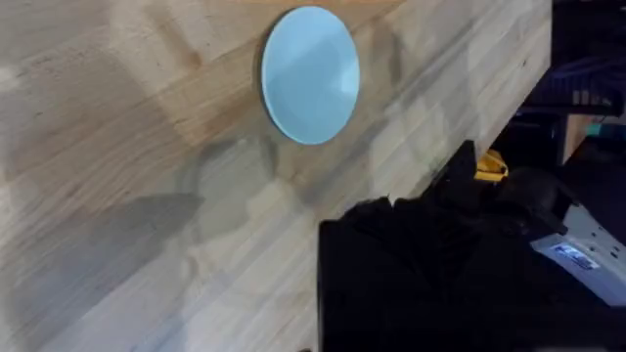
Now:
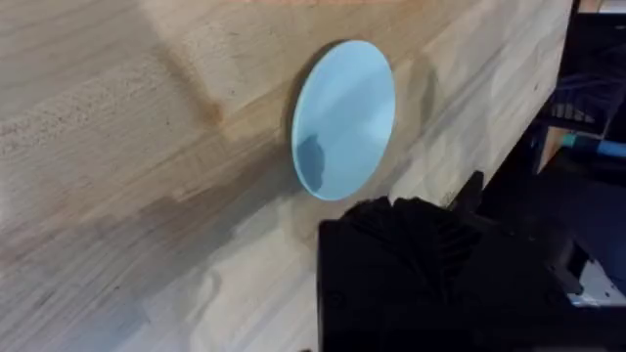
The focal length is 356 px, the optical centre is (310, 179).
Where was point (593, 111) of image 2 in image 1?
[609, 94]
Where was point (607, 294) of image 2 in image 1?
[594, 234]
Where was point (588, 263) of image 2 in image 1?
[572, 206]
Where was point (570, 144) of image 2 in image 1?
[596, 132]
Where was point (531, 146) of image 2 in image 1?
[551, 136]
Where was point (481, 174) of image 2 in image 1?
[472, 144]
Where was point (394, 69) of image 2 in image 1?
[354, 34]
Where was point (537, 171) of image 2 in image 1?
[562, 161]
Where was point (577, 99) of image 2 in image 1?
[591, 83]
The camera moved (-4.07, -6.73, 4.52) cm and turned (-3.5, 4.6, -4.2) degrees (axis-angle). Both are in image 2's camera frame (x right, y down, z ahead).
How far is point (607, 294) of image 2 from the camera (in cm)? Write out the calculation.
In image 1: (594, 234)
Lens distortion: small
Without the rotation = (594, 234) rotated by (3.5, -4.6, 4.2) degrees = (544, 228)
Shift in y = 228 - 294 = -66 px
Pixels from centre = 228 - 179 = 49 px
Depth = (focal length · move down - pixels from centre · move ahead) / shift = (356 · (-6.73) - 49 · 4.52) / (-66) = (-2395.88 - 221.48) / (-66) = -2617.36 / (-66) = 39.7 cm
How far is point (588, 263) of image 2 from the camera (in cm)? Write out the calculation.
In image 1: (572, 206)
Lens distortion: small
Without the rotation = (572, 206) rotated by (3.5, -4.6, 4.2) degrees = (528, 200)
Shift in y = 200 - 263 = -63 px
Pixels from centre = 200 - 179 = 21 px
Depth = (focal length · move down - pixels from centre · move ahead) / shift = (356 · (-6.73) - 21 · 4.52) / (-63) = (-2395.88 - 94.92) / (-63) = -2490.8 / (-63) = 39.5 cm
